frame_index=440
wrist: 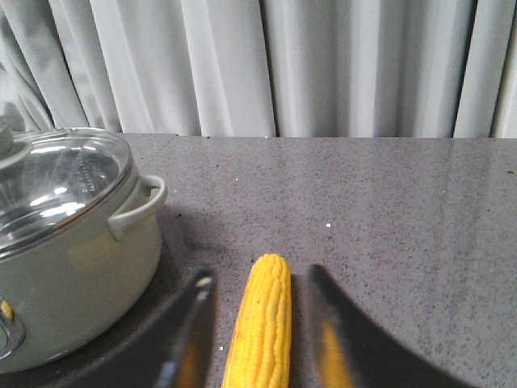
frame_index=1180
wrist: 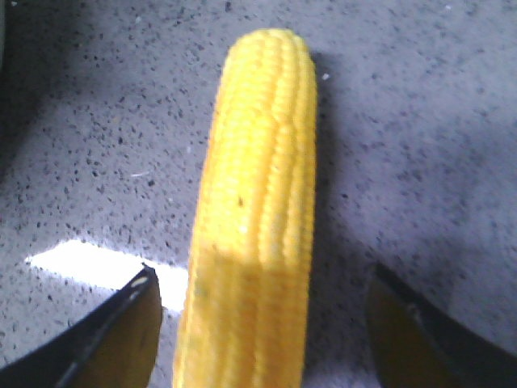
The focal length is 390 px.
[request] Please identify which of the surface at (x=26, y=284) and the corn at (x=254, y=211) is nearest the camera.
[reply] The corn at (x=254, y=211)
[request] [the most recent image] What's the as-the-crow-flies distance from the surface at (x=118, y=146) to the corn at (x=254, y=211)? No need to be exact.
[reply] About 96mm
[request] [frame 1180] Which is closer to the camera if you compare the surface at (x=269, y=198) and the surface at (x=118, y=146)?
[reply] The surface at (x=269, y=198)
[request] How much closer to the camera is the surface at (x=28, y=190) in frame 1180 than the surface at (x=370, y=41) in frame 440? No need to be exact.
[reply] 409mm
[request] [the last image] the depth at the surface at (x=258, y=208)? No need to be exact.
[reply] About 141mm
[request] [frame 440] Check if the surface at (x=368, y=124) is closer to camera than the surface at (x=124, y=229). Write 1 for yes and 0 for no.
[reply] 0
